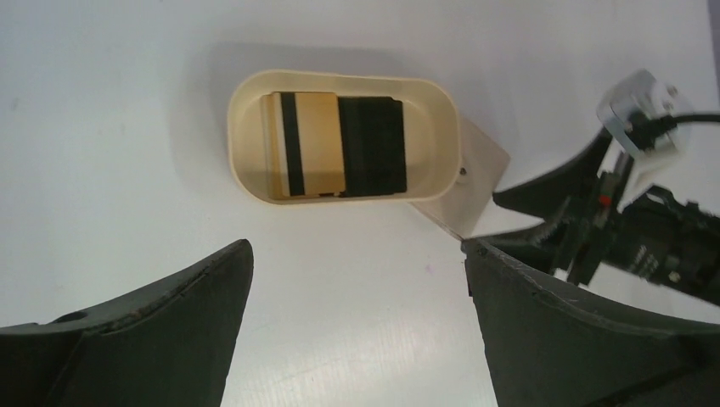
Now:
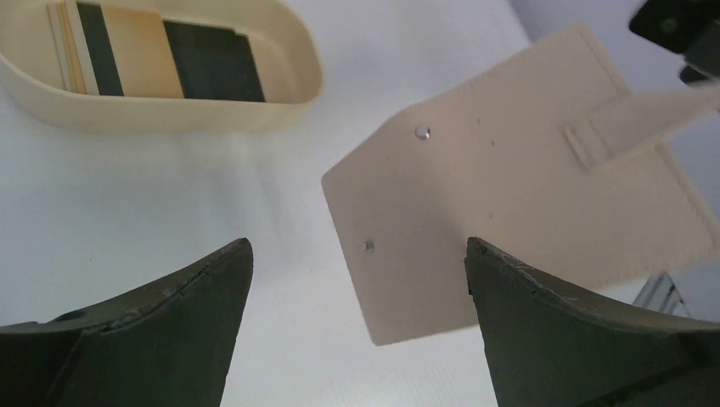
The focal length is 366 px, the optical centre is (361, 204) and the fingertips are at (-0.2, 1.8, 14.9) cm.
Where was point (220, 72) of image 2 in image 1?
[374, 145]
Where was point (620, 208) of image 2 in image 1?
out of view
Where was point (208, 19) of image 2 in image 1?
[371, 93]
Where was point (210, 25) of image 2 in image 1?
[372, 96]
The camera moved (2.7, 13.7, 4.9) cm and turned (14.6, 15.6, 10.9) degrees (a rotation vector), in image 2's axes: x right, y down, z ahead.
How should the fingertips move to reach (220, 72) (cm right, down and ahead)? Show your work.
In image 1: (374, 145)
Lens distortion: small
Corrected for the turn = (374, 145) rotated by (-14.6, -15.6, -10.9) degrees = (270, 247)
Shift in y = 247 - 72 = 175 px
Pixels from centre = 247 - 204 = 43 px
Depth = (focal length * move down - pixels from centre * move ahead) / shift = (366 * 13.7 - 43 * 4.9) / 175 = (5014.2 - 210.7) / 175 = 4803.5 / 175 = 27.4 cm
Right of the camera: about -10.7 cm
Down from the camera: about -10.0 cm
From the fingertips = (right, down, depth) - fingertips = (-10.7, -10.0, 27.4) - (-0.2, 1.8, 14.9) = (-10.5, -11.8, 12.5) cm
Between the fingers? no
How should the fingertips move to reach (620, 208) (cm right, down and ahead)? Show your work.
In image 1: out of view, so can't triangulate
Depth by eye: about 13.4 cm
Right of the camera = (x - centre x) * depth / focal length = (620 - 361) * 13.4 / 366 = 9.5 cm
Down from the camera = (y - centre y) * depth / focal length = (208 - 204) * 13.4 / 366 = 0.1 cm
From the fingertips = (right, down, depth) - fingertips = (9.5, 0.1, 13.4) - (-0.2, 1.8, 14.9) = (9.7, -1.7, -1.5) cm
Between the fingers? no
